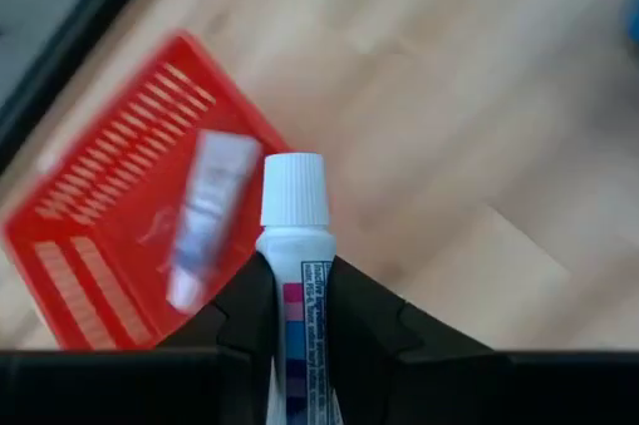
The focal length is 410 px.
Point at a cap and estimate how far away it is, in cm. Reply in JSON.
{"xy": [294, 193], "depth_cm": 10.0}
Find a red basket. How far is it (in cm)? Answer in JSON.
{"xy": [89, 228], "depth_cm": 26.3}
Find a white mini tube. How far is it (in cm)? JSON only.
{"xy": [296, 245], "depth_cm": 9.5}
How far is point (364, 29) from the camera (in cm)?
22.0
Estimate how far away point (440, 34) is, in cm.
20.7
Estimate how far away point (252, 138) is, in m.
0.235
